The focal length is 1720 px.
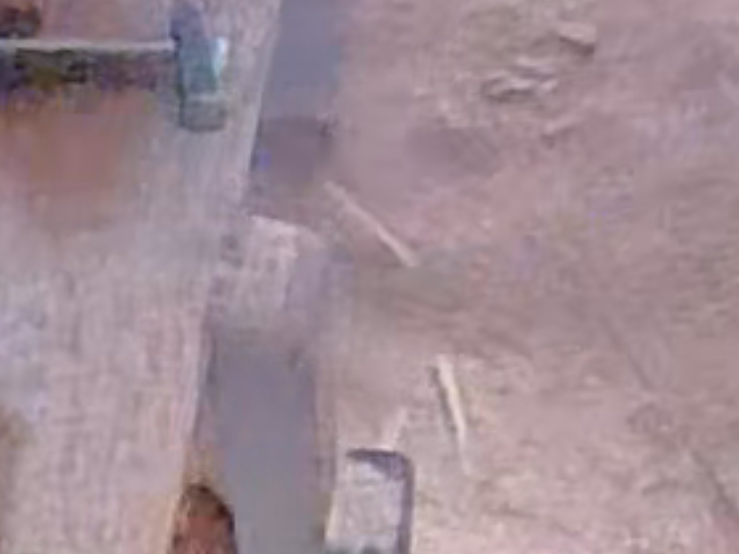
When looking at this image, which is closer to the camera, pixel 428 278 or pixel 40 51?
pixel 40 51

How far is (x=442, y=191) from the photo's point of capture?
2.025 meters

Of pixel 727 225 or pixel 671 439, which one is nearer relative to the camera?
pixel 671 439

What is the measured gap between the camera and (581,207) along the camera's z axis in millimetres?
2074

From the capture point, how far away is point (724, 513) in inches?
70.49

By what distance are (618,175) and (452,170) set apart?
0.215 m

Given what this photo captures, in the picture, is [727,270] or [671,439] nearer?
[671,439]

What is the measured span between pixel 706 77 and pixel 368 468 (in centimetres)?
140.0

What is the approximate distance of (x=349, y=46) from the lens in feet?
6.986

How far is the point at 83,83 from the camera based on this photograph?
0.825m

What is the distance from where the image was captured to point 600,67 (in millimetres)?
2235

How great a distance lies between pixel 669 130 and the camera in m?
2.199

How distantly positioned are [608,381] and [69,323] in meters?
1.208

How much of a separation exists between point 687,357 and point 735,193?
0.949ft

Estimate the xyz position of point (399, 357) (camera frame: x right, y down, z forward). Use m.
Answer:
(0.031, 0.084, 1.801)

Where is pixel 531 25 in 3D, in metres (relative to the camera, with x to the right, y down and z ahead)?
(0.205, -0.322, 2.253)

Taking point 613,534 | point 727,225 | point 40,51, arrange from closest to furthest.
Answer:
point 40,51 < point 613,534 < point 727,225

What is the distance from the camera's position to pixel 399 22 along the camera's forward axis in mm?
2191

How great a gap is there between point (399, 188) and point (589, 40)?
16.08 inches

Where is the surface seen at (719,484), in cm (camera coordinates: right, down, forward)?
(35.6, 21.3, 182.0)

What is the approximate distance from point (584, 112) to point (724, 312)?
325 millimetres

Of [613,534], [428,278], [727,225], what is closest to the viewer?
[613,534]

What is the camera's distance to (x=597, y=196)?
2.088 meters
